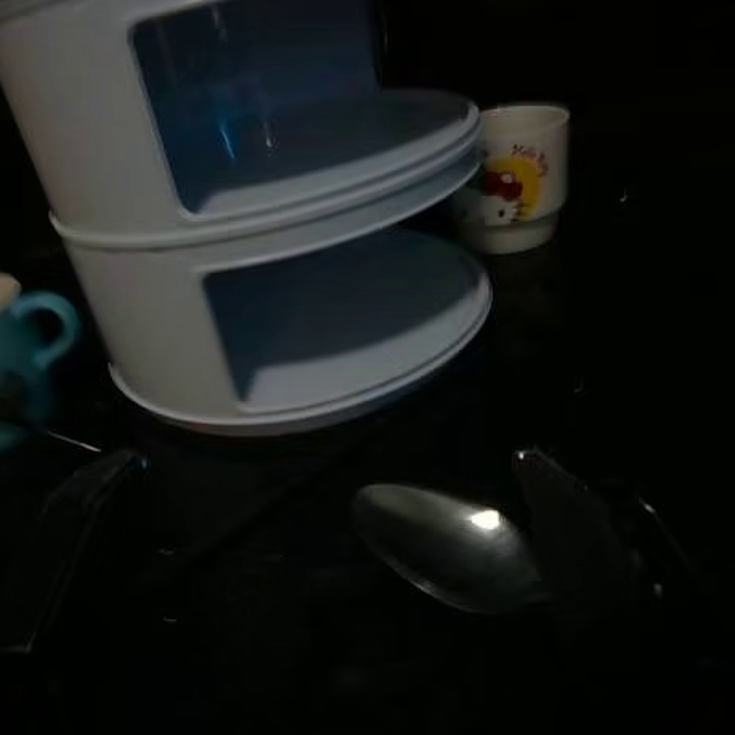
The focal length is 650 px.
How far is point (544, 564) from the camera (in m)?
0.10
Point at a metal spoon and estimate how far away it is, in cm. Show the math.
Pixel: (456, 549)
Edges: (435, 597), (466, 503)
Span in pixels = sqrt((466 - 435)^2 + (597 - 503)^2) = 99 px
Actual span ≈ 3.4 cm
Distance = focal length * actual span / span in pixels = 650 * 3.4 / 99 = 22.3 cm
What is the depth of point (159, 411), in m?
0.34
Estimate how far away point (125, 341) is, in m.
0.33
